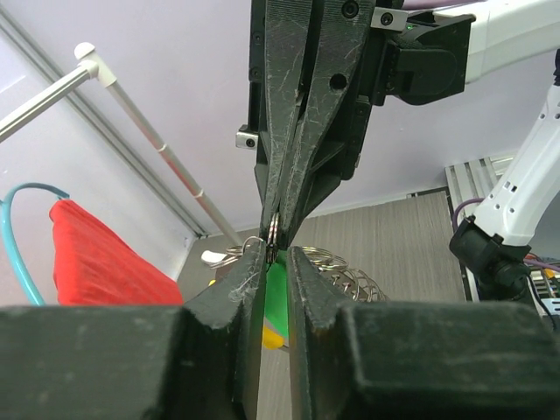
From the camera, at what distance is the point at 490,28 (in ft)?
0.858

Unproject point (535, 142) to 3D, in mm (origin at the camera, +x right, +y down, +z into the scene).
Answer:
(295, -80, 392)

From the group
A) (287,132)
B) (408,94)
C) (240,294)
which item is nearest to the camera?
(240,294)

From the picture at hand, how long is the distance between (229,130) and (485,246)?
1.866 feet

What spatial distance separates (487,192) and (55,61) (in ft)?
3.100

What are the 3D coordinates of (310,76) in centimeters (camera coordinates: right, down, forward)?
(1.4, -6.4, 16.2)

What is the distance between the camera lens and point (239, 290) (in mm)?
91

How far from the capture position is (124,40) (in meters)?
0.679

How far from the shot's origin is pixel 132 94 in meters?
0.765

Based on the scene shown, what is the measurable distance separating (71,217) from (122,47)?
1.227ft

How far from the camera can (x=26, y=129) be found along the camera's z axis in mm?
686

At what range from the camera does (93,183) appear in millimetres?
796

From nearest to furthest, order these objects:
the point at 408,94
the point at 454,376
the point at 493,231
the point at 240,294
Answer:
1. the point at 454,376
2. the point at 240,294
3. the point at 408,94
4. the point at 493,231

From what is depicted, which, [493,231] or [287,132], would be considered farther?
[493,231]

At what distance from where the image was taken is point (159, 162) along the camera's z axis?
35.70 inches

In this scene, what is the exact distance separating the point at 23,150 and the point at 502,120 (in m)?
0.950

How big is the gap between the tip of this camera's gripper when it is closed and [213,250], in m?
0.825

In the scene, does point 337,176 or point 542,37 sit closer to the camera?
point 337,176

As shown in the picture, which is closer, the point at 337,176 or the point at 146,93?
the point at 337,176

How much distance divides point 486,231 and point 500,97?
332 millimetres

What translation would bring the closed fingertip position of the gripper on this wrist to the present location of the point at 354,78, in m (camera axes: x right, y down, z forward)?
(0.040, -0.085, 0.024)

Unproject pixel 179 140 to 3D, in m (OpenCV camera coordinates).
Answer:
(-0.247, -0.174, 0.837)

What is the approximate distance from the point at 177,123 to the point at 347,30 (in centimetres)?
71.5

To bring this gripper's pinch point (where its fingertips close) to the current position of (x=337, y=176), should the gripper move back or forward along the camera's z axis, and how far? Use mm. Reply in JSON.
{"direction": "forward", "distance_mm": 56}

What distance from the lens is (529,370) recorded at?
0.031 m

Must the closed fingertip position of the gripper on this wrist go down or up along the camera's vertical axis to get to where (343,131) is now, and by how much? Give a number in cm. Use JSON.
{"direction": "up", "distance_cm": 6.2}

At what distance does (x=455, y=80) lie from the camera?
267 mm
